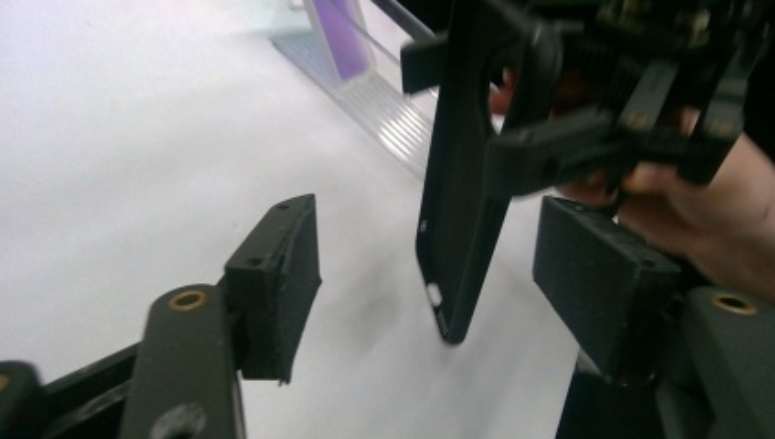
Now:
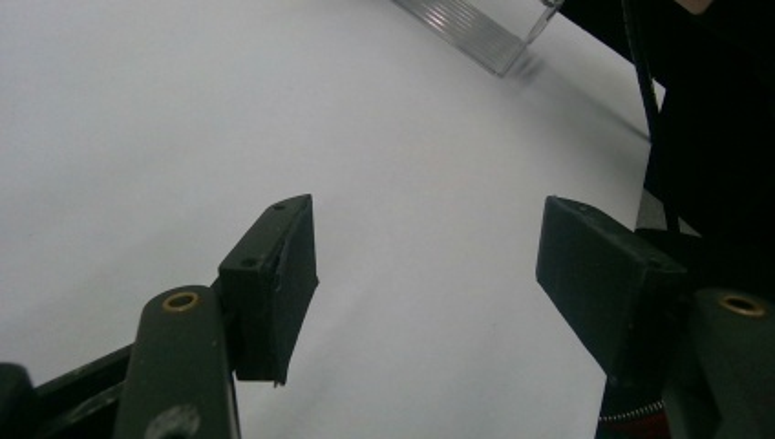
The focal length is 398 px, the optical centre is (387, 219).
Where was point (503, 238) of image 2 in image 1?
[429, 397]
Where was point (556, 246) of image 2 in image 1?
on the gripper
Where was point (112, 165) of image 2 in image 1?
[18, 321]
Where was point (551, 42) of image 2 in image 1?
hidden
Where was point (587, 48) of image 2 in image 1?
hidden
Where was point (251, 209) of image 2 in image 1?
hidden
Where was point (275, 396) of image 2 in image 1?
out of view
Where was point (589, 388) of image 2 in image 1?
out of view
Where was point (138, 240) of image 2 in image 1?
hidden
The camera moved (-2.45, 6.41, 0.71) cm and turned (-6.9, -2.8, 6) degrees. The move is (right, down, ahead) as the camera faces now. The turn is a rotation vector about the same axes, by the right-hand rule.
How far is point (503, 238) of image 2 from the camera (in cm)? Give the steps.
Match in image 1: (429, 397)
Lens distortion: small
Corrected for the turn = (429, 397) rotated by (6.9, 2.8, -6) degrees = (462, 337)
Parallax in y = 337 - 238 = 99 px
Pixels from centre = 337 - 219 = 118 px
Depth = (focal length × move down - pixels from centre × move ahead) / parallax = (398 × 6.41 - 118 × 0.71) / 99 = (2551.18 - 83.78) / 99 = 2467.4 / 99 = 24.9 cm
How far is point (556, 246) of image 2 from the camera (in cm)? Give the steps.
Match in image 1: it moves with the camera, so can't triangulate
Depth ≈ 10.6 cm
